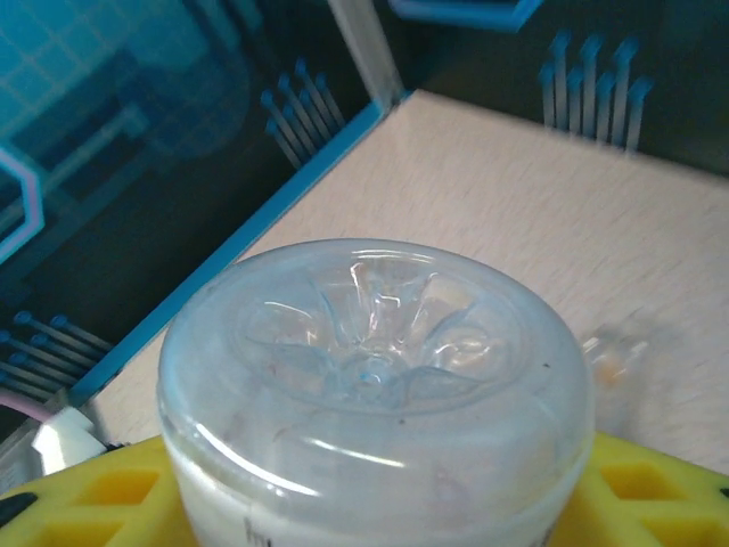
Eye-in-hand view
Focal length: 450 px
Could you tell me how far apart point x=707, y=147 and point x=130, y=149 really are? Give it in cm. Leave out the unit.
68.1
Which would the camera see as farther away: point x=707, y=147 or point x=140, y=205?
point x=140, y=205
Does point x=609, y=72 appear deeper in the image than point x=575, y=512? Answer yes or no.
Yes.
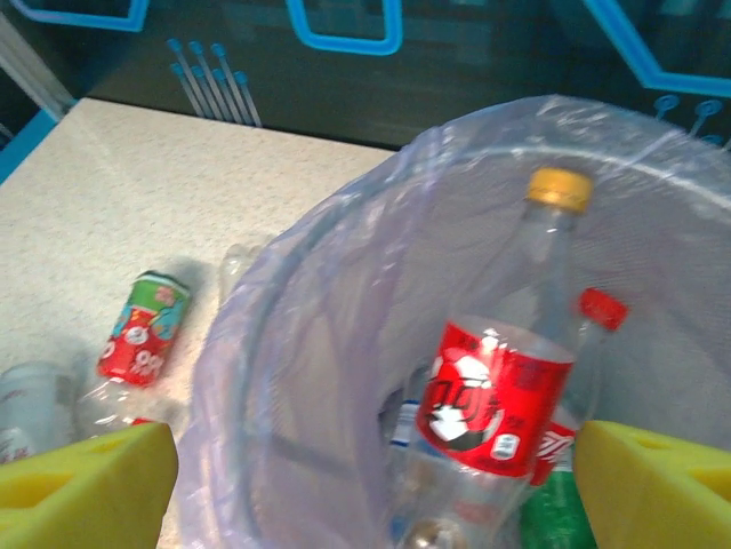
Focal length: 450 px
Could you tell me how far apart point x=529, y=249 and point x=155, y=145 really are? Give it in cm. Leave out the unit.
65.8
Which would the camera see as farther away: point x=660, y=199 or point x=155, y=145?
point x=155, y=145
Does point x=361, y=135 appear deeper in the image than point x=184, y=453? Answer yes or no.
Yes.
